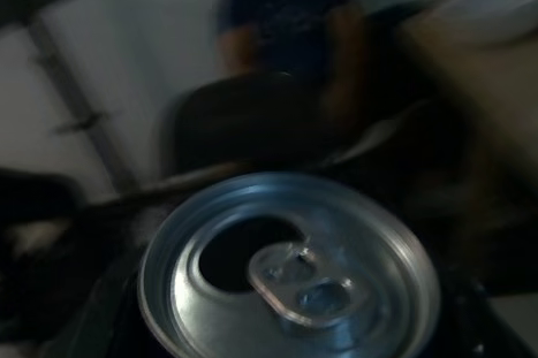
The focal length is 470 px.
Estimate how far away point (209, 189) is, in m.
0.089
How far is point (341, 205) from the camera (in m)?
0.086
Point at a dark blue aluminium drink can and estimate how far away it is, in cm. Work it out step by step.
Location: (290, 297)
Edge pixels: (150, 330), (433, 330)
Size in pixels = 433 - 150 = 283 px
Actual size ≈ 4.2 cm
Depth = focal length × actual size / size in pixels = 470 × 4.2 / 283 = 7.0 cm
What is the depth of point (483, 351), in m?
0.066
